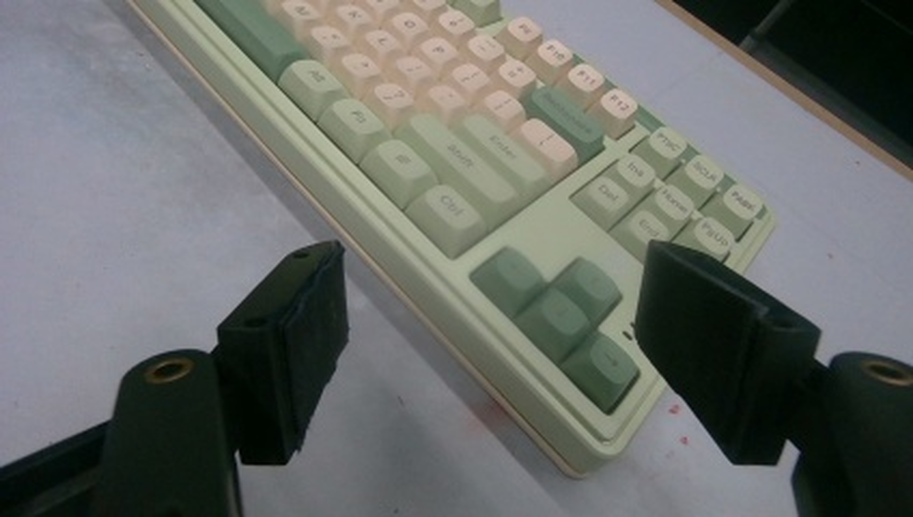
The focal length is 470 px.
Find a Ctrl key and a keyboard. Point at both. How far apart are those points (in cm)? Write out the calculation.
Ctrl key: at (442, 214), depth ≈ 14.8 cm
Keyboard: at (492, 171), depth ≈ 16.4 cm
Gap across the image ≈ 2.4 cm
Depth gap = 16.4 - 14.8 = 1.6 cm
Straight-line distance = √(gap across the image² + depth gap²) = √(2.4² + 1.6²) = 2.9 cm
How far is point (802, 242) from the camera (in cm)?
25.9
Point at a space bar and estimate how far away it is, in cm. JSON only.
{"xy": [255, 31], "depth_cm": 17.2}
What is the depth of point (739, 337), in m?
0.07
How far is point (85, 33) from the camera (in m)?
0.18
